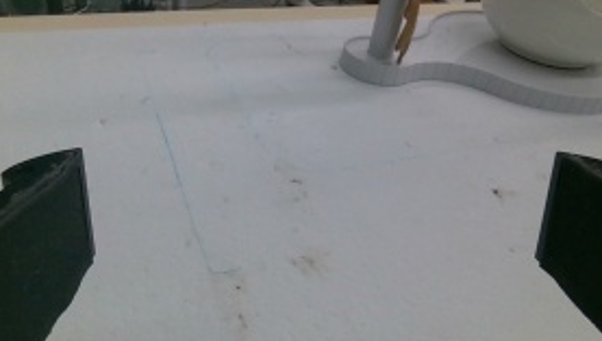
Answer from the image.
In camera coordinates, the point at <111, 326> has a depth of 0.18 meters.
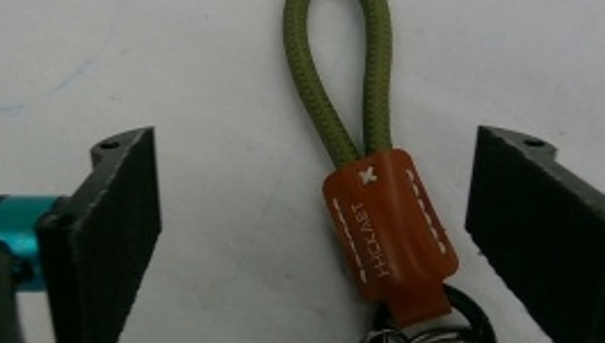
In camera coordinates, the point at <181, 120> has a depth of 0.15 meters.
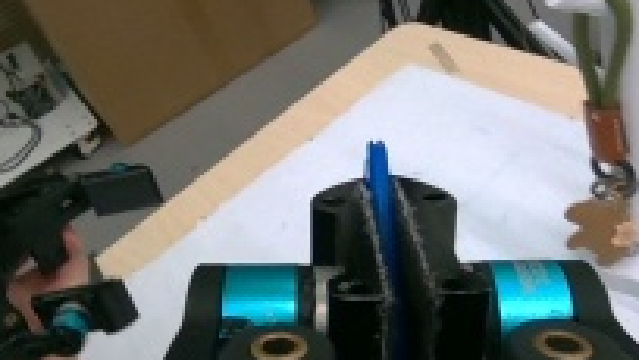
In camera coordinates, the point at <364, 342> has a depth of 0.08 meters.
